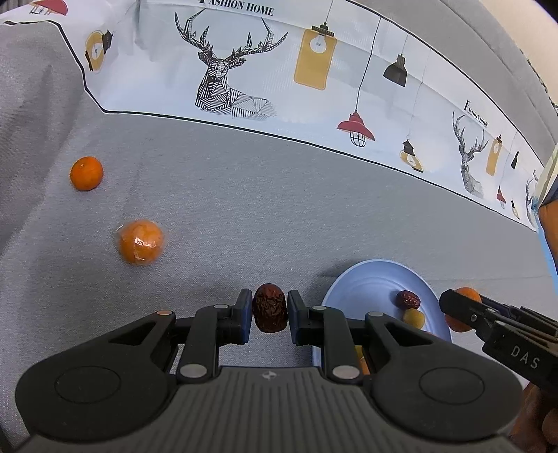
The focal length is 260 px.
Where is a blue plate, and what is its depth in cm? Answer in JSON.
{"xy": [363, 286], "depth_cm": 26.7}
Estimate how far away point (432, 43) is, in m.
0.354
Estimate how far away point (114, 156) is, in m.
0.257
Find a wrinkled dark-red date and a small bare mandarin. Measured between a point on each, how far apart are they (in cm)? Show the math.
Wrinkled dark-red date: at (269, 307), depth ~ 13.6 cm
Small bare mandarin: at (86, 173), depth ~ 21.0 cm
Offset across the image ~ 21.2 cm
Depth offset = 21.0 - 13.6 = 7.4 cm
Distance = sqrt(offset across the image**2 + depth offset**2) = sqrt(21.2**2 + 7.4**2) = 22.5 cm
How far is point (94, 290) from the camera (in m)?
0.185
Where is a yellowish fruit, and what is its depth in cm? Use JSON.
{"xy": [414, 317], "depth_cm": 25.6}
